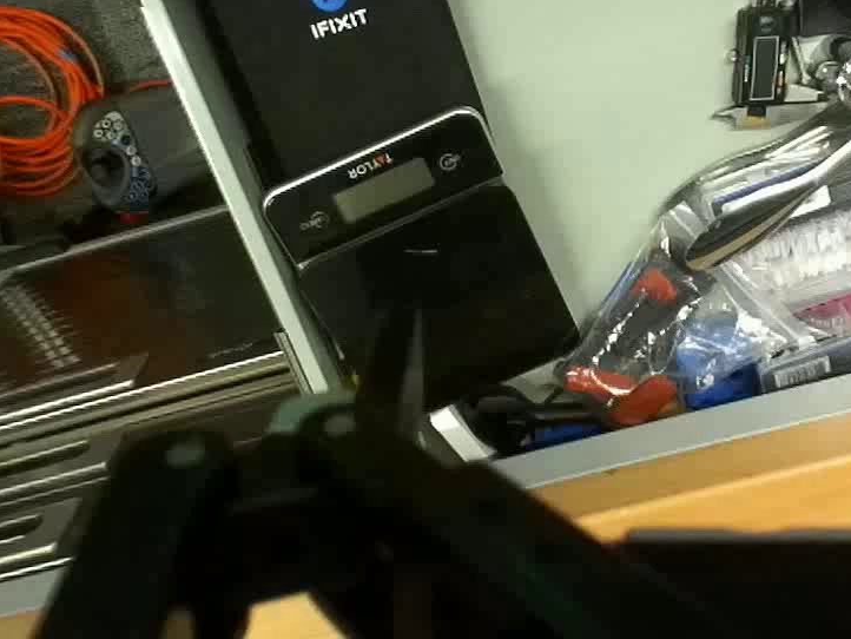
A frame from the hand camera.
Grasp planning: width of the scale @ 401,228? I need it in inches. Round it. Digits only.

6

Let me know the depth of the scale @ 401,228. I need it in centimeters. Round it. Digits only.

54

